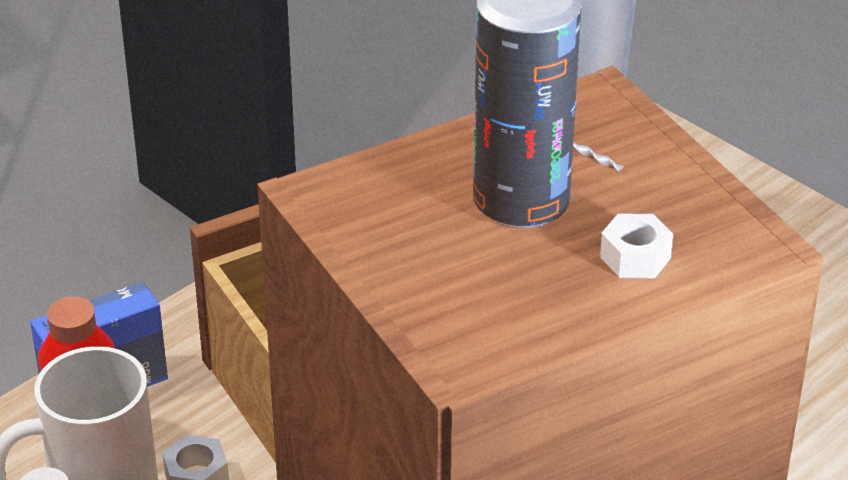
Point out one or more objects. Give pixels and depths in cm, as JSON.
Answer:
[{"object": "nut", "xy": [636, 245], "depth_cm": 108.2}]

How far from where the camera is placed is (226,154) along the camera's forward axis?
9.411 feet

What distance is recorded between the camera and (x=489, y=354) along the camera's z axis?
101.7 cm

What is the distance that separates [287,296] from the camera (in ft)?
3.73

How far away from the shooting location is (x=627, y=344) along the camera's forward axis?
1027 millimetres

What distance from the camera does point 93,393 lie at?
129.1 cm

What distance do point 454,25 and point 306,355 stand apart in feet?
7.69

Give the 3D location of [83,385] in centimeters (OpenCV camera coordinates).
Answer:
(-21.6, 9.2, 128.4)

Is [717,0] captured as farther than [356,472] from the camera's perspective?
Yes

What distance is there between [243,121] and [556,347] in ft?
5.95

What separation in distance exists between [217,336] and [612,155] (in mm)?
347

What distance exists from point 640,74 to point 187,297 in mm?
1952

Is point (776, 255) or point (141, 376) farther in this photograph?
point (141, 376)

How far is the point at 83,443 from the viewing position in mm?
1229

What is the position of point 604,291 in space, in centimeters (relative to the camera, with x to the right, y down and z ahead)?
(9.4, 2.7, 105.4)

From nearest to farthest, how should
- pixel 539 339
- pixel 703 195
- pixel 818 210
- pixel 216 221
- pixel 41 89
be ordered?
pixel 539 339
pixel 703 195
pixel 216 221
pixel 818 210
pixel 41 89

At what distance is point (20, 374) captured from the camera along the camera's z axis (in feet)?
9.12

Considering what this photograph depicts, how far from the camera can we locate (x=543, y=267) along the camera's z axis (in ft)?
3.51
